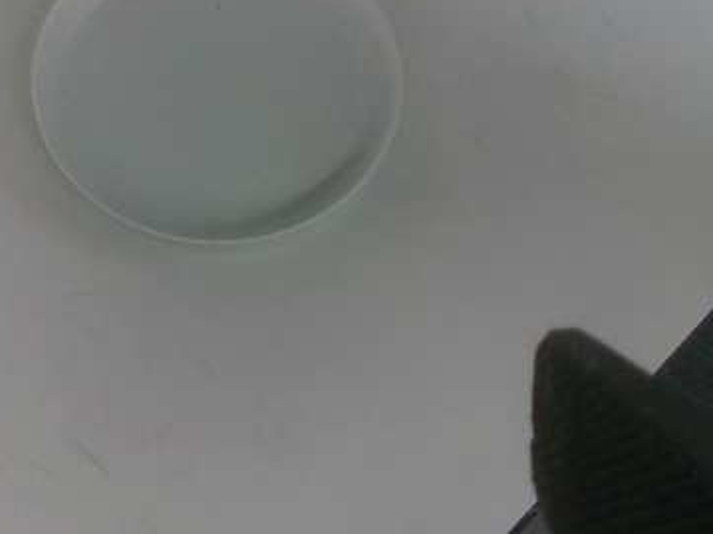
Tell me whether the jaws would still fall short of the white bowl at (x=217, y=56) once pushed 190 mm along their axis.
Yes.

Left of the end effector or right of it, where's the white bowl at (x=217, y=56)?
To center on the white bowl at (x=217, y=56), the arm must translate left.

